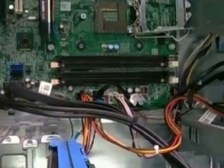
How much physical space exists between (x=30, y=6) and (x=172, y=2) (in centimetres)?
18.5

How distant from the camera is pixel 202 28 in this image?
1.302ft

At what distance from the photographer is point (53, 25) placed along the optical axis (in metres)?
0.411

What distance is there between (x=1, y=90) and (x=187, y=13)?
0.815ft

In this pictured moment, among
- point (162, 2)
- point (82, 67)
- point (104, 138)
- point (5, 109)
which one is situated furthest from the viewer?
point (162, 2)

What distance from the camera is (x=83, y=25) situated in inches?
16.55

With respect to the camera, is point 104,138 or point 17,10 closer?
point 104,138

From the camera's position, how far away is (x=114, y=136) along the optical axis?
44.7 cm

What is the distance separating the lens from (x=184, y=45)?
0.458 m

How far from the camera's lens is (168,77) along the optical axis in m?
0.427

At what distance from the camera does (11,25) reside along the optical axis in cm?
40.1

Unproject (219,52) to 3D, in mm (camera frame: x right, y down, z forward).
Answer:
(141, -42, 465)

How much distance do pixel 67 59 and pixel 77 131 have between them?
94 mm

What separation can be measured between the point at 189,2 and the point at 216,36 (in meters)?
0.063

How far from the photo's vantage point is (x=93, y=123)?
1.189ft

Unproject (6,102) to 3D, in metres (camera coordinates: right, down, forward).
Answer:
(-0.119, 0.021, 0.355)

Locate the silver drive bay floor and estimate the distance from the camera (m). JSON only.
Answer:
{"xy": [14, 166], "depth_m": 0.415}

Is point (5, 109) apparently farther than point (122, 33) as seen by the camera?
No
